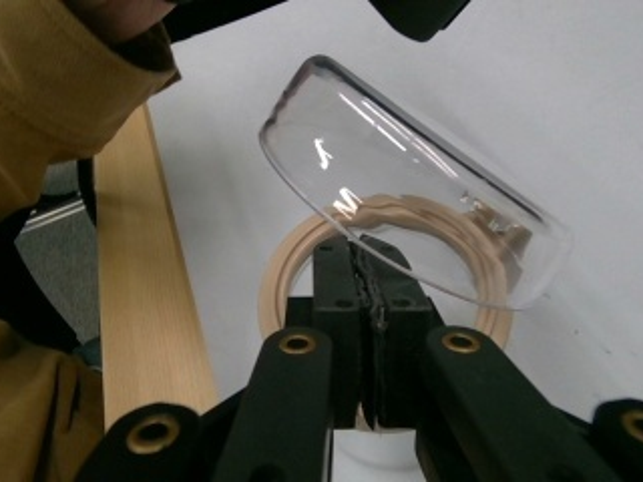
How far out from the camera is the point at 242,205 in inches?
11.59

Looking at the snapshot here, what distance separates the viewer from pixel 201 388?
23.3cm

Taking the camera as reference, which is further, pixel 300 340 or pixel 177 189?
pixel 177 189

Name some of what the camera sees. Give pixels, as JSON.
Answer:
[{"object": "tan seal ring", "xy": [284, 272]}]

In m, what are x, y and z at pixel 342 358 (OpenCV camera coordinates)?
(0.004, 0.021, 0.077)

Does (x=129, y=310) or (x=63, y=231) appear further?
(x=63, y=231)

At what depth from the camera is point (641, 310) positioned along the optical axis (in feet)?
0.688

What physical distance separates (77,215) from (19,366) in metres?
1.140

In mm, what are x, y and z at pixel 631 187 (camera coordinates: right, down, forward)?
(178, -31, 250)

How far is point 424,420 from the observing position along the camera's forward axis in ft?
0.234

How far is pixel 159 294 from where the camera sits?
27.2cm

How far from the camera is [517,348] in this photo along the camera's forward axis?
210 millimetres

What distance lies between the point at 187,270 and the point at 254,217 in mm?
54

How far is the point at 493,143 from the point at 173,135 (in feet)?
0.793

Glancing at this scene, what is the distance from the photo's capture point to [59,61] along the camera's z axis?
0.636 ft

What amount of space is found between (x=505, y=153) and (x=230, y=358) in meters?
0.211

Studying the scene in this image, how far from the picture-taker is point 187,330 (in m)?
0.255
